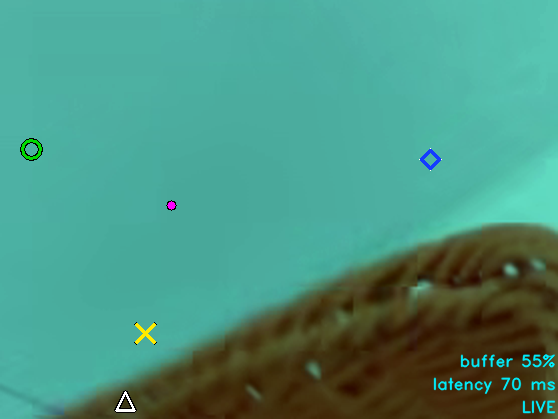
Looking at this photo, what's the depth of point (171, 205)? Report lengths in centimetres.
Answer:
Around 46.1 centimeters.
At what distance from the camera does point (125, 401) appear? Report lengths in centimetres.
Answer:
Around 36.4 centimeters.
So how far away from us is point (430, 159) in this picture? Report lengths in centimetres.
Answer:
Around 45.5 centimeters.
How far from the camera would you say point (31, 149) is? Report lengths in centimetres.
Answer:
Around 43.3 centimeters.
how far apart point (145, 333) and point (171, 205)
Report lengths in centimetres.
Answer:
Around 8.0 centimeters.
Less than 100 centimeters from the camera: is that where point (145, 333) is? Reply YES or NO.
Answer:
YES.
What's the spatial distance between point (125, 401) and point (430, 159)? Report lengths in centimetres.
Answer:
Around 15.7 centimeters.
